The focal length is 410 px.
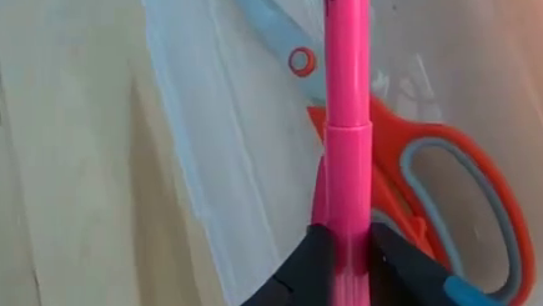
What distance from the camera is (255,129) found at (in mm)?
172

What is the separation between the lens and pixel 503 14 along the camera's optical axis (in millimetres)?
144

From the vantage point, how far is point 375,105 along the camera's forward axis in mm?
143

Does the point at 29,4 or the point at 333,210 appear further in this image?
the point at 29,4

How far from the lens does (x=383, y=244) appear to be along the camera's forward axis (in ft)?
0.292

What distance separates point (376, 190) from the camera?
13.6 centimetres

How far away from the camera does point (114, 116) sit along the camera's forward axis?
7.71 inches

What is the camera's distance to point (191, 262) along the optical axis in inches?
6.97

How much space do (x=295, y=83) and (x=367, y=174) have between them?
0.081 m

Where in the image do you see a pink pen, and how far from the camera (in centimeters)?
[346, 60], 8.8 centimeters

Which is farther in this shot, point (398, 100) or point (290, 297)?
point (398, 100)

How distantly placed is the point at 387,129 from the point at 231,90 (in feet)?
0.230

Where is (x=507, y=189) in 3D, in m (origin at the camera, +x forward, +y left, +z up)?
(0.131, -0.081, -0.012)

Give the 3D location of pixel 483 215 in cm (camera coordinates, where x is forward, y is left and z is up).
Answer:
(13.8, -7.7, -2.2)

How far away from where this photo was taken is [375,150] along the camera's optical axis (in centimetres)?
14.0

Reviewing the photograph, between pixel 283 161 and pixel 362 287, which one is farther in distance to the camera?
pixel 283 161

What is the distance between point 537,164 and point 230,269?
0.414ft

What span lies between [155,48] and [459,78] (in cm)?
13.1
